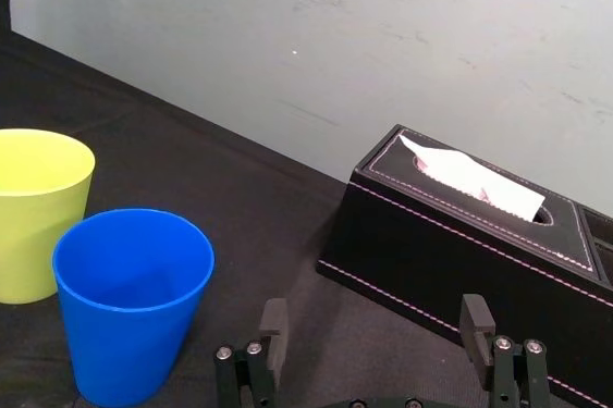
Question: Determine the length of the blue cup at (131, 268). (in cm) Tell me briefly.
Answer: Lengthwise, the blue cup at (131, 268) comes in at around 9.2 centimeters.

Question: Report the depth value at the yellow-green cup at (44, 168). (in cm) Tell me briefly.
Answer: The camera is separated from the yellow-green cup at (44, 168) by 24.6 centimeters.

Question: How wide do my fingers need to spread to hold the blue cup at (131, 268)? (in cm) Tell me briefly.
Answer: Width-wise, the blue cup at (131, 268) comes in at 5.7 centimeters.

